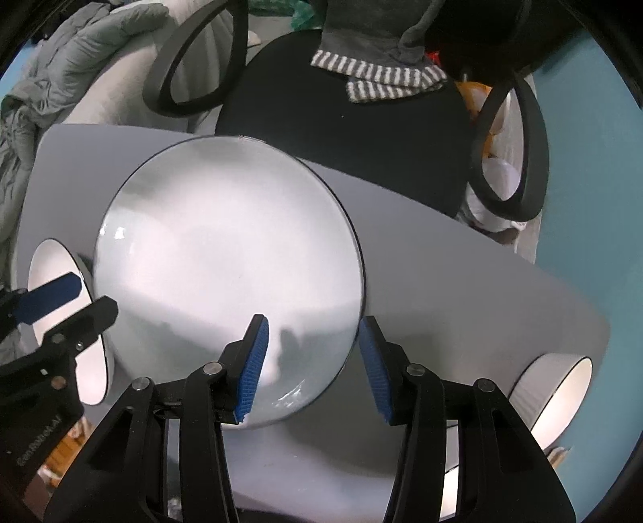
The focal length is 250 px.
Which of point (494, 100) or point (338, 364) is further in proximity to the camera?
point (494, 100)

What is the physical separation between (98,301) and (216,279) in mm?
73

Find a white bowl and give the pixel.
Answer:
(555, 398)

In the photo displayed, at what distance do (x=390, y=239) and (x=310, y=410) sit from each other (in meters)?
0.131

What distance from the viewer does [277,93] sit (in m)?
0.351

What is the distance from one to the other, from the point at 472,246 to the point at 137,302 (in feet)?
0.751

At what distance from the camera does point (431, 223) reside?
147mm

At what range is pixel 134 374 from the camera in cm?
12.2

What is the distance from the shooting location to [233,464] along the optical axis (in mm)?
162

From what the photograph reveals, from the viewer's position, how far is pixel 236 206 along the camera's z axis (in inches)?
5.01

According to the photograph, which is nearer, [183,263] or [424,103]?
[183,263]

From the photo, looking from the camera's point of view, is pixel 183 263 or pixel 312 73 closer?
pixel 183 263

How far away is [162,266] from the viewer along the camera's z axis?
137 millimetres

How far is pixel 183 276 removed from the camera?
0.455 feet

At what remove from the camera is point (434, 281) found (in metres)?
0.149

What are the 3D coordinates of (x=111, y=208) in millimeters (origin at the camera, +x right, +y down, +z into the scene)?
(-126, -33, 120)

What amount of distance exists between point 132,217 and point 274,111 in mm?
318

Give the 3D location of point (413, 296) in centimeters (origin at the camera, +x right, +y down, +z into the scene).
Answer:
(6.8, 2.3, 15.0)
